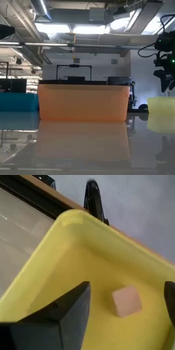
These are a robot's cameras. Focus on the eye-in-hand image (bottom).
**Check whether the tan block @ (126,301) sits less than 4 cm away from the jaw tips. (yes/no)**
no

